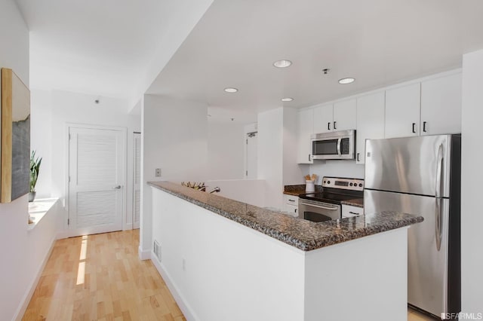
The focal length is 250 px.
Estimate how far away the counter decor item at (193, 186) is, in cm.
345.7
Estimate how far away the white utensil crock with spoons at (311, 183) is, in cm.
395.5
